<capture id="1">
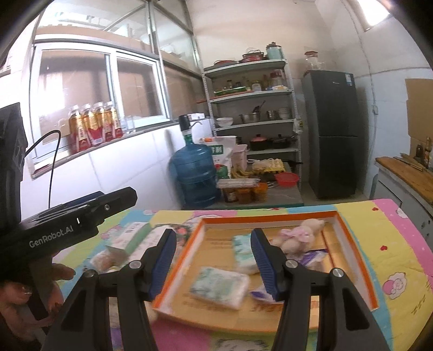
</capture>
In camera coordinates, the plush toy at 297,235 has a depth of 22.4 centimeters.
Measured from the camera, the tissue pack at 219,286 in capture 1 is 20.4 centimeters away.
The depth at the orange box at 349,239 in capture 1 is 20.6 centimeters.
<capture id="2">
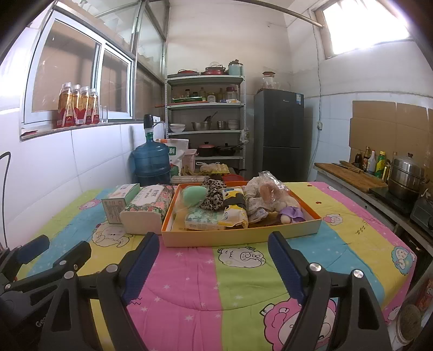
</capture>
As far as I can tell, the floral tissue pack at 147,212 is 28.0 centimeters from the camera.
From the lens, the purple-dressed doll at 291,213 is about 29.2 centimeters away.
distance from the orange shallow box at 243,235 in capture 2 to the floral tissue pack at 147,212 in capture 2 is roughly 17.3 centimeters
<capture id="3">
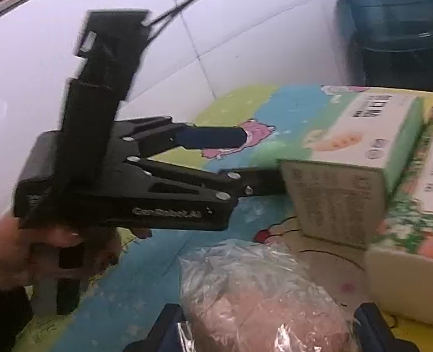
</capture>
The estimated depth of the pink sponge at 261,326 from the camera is 9.1 centimeters.
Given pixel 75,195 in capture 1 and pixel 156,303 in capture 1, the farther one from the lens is pixel 75,195 in capture 1.
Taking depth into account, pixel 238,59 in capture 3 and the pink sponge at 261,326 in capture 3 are 54.9 centimeters apart.
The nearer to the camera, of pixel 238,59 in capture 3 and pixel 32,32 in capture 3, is pixel 32,32 in capture 3.
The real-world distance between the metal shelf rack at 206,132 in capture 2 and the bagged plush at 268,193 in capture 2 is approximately 188.3 centimeters.
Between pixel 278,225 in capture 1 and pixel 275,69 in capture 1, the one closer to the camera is pixel 278,225 in capture 1.
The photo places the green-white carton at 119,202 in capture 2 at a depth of 31.2 centimeters.
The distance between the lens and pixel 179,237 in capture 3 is 28.0 centimeters.
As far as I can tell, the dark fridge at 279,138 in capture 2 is 186.0 centimeters from the camera.
